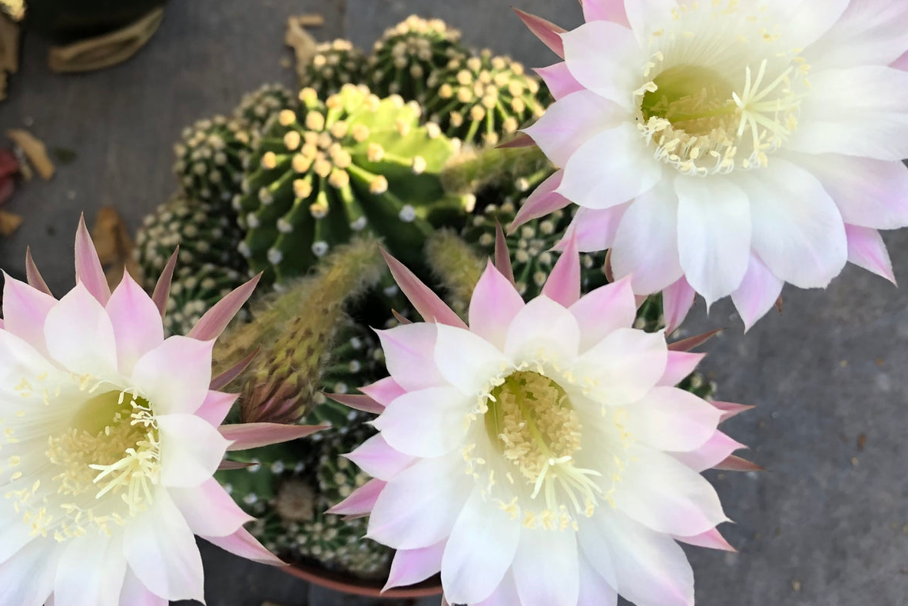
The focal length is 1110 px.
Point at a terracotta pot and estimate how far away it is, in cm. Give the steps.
Pixel: (362, 585)
Edge pixels: (280, 568), (442, 594)
Size in the image = √((442 - 280)² + (594 - 568)²) = 164 px
Actual size ≈ 6.9 cm
Distance from the camera = focal length · actual size / size in the image = 1110 · 6.9 / 164 = 46.7 cm
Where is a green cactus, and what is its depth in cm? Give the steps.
Pixel: (343, 179)
Edge pixels: (243, 224), (443, 137)
Size in the image = √((443 - 243)² + (224 - 137)²) = 218 px
Actual size ≈ 8.2 cm
Distance from the camera = focal length · actual size / size in the image = 1110 · 8.2 / 218 = 41.8 cm
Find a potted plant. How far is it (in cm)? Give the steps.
Pixel: (327, 261)
Edge pixels: (260, 537), (425, 21)
Size in the image = √((425 - 260)² + (537 - 21)²) = 542 px
Actual size ≈ 21.1 cm
Distance from the camera = focal length · actual size / size in the image = 1110 · 21.1 / 542 = 43.2 cm
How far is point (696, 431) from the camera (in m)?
0.311
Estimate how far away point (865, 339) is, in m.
0.559
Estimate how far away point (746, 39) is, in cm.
34.1
